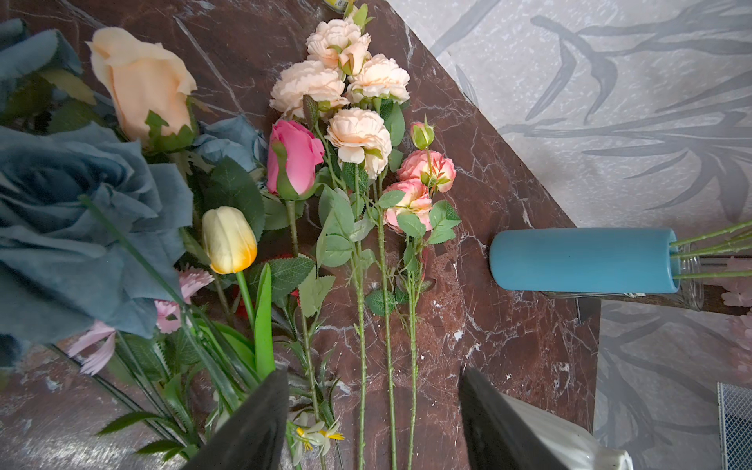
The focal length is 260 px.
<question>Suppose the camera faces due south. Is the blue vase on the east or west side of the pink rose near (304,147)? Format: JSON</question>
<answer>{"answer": "west"}</answer>
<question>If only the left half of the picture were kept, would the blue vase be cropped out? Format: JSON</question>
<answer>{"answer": "yes"}</answer>
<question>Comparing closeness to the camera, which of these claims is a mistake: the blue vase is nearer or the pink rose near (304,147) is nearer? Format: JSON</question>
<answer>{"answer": "the blue vase is nearer"}</answer>
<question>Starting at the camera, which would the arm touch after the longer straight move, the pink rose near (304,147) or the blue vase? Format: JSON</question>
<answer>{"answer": "the blue vase"}</answer>
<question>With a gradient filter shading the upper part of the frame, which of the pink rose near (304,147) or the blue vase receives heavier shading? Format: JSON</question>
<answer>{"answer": "the pink rose"}</answer>
